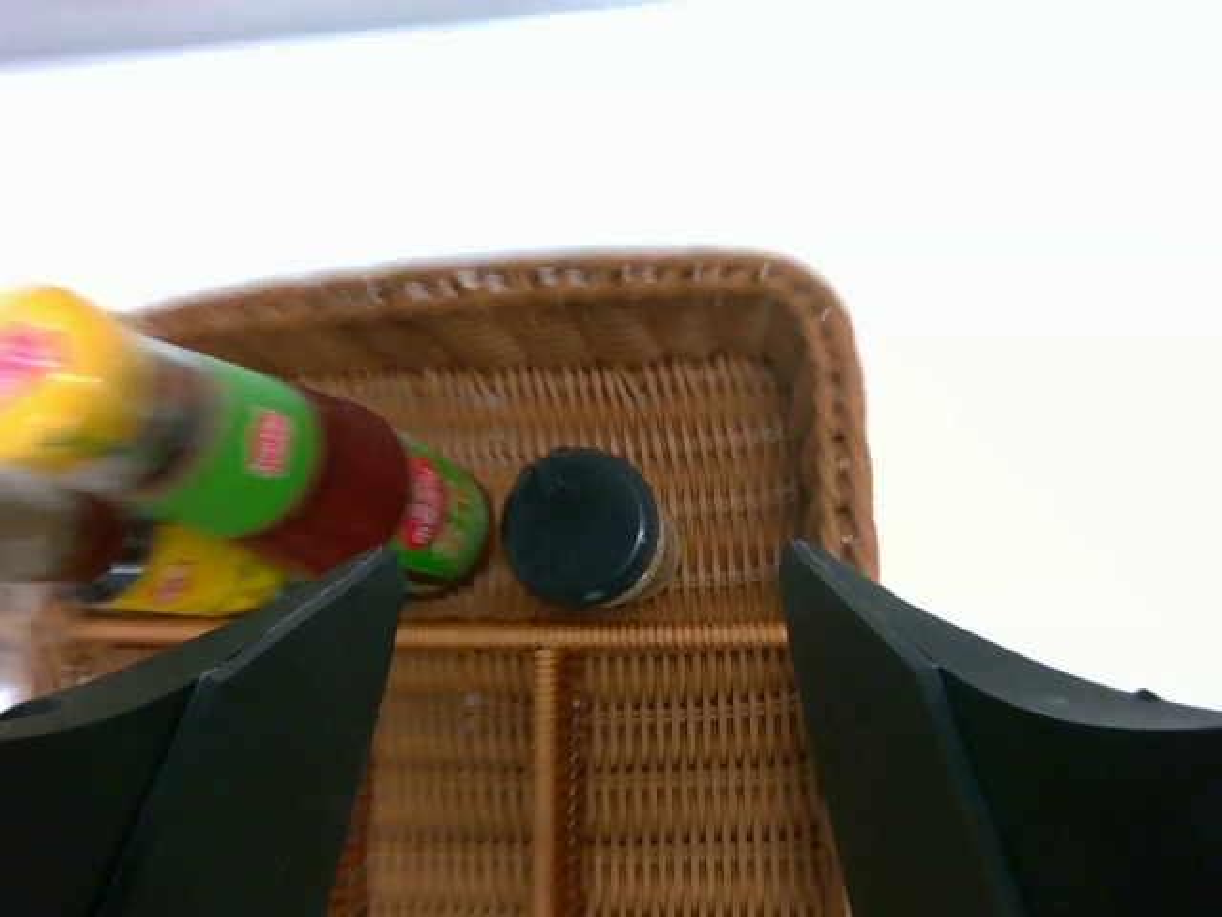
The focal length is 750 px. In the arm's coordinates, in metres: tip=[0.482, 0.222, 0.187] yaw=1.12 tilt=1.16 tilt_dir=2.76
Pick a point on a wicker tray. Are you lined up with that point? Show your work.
Wicker tray: at (596, 763)
Where the gripper would land if it went straight down: (620, 585)
Gap right in the picture: about -0.028 m
Gap up in the picture: about -0.052 m
Picture right, in the arm's axes = (cos(yaw), sin(yaw)) = (cos(1.12), sin(1.12)) = (0.436, 0.900)
Picture up, in the arm's axes = (-sin(yaw), cos(yaw)) = (-0.900, 0.436)
Move = gap right * picture right + gap up * picture up = -0.028 * (0.436, 0.900) + (-0.052) * (-0.900, 0.436) = (0.035, -0.048) m
New position = tip + move = (0.482, 0.222) + (0.035, -0.048) = (0.517, 0.174) m
Length of the move = sqrt(0.035^2 + (-0.048)^2) = 0.059 m
Lined up (within 0.02 m)? 0.059 >= 0.02, so no
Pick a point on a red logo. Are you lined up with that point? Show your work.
Red logo: at (270, 444)
Where the gripper would land if it went straight down: (620, 585)
Gap right in the picture: about -0.072 m
Gap up in the picture: about 0.029 m
Picture right, in the arm's axes = (cos(yaw), sin(yaw)) = (cos(1.12), sin(1.12)) = (0.436, 0.900)
Picture up, in the arm's axes = (-sin(yaw), cos(yaw)) = (-0.900, 0.436)
Move = gap right * picture right + gap up * picture up = -0.072 * (0.436, 0.900) + 0.029 * (-0.900, 0.436) = (-0.057, -0.052) m
New position = tip + move = (0.482, 0.222) + (-0.057, -0.052) = (0.425, 0.170) m
Length of the move = sqrt((-0.057)^2 + (-0.052)^2) = 0.077 m
Lined up (within 0.02 m)? 0.077 >= 0.02, so no
